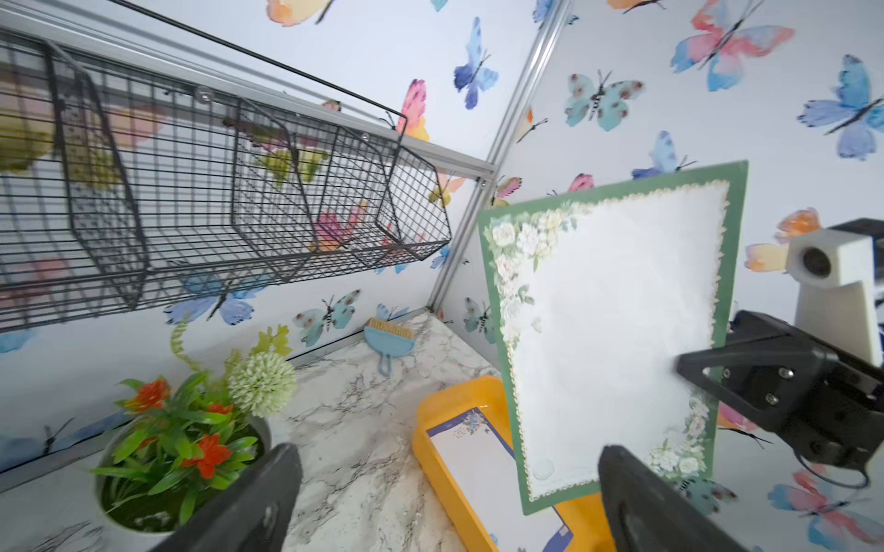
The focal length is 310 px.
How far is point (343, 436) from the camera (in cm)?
48.1
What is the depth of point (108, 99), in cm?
23.9
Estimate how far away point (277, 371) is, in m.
0.33
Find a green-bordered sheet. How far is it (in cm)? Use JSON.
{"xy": [612, 263], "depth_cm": 20.4}
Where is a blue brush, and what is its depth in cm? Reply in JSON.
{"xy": [388, 338], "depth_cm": 69.7}
